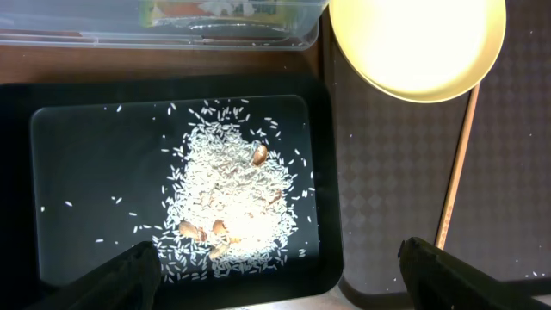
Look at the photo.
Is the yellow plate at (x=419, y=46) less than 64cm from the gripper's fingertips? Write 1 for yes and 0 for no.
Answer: 1
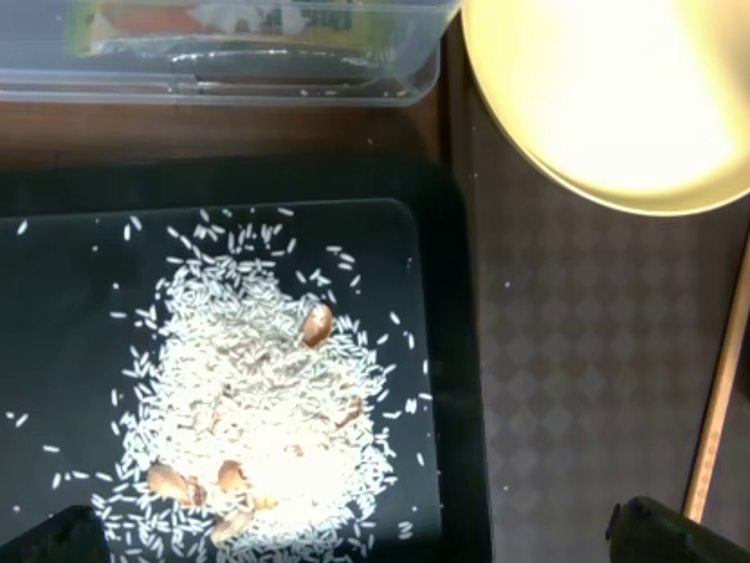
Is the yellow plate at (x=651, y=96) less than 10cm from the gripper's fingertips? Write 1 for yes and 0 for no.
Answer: 0
